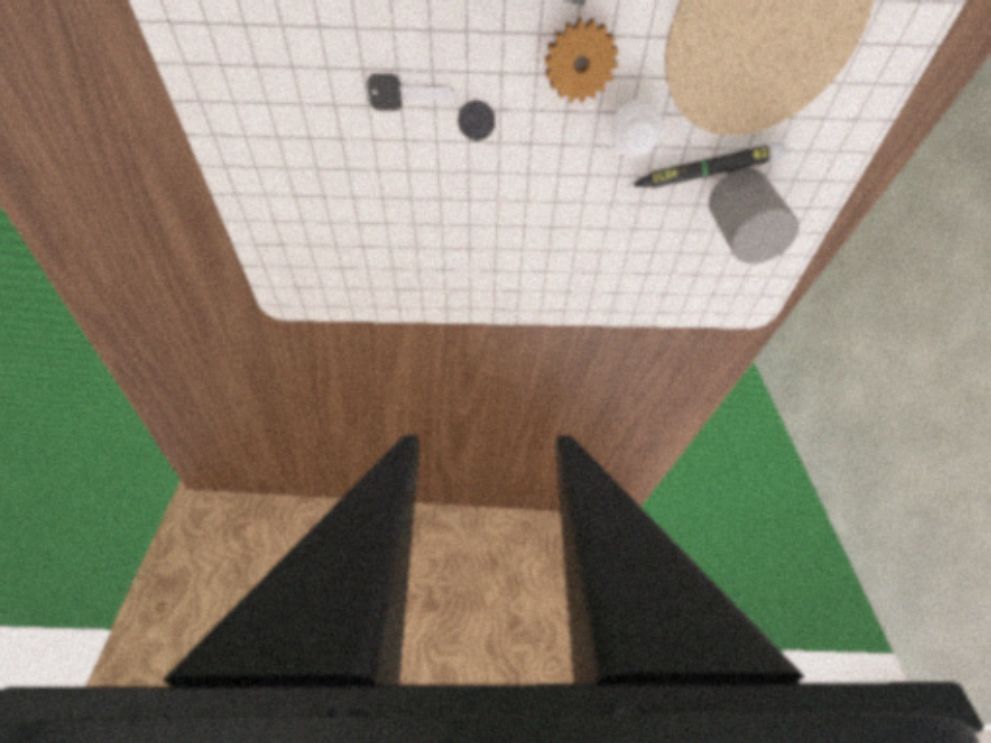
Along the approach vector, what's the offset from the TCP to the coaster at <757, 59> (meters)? 0.244 m
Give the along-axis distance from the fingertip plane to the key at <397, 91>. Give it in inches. 9.7 in
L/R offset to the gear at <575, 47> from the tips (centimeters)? right by 4.6 cm
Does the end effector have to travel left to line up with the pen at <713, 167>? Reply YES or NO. NO
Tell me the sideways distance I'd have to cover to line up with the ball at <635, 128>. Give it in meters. right by 0.081 m
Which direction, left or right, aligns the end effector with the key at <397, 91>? left
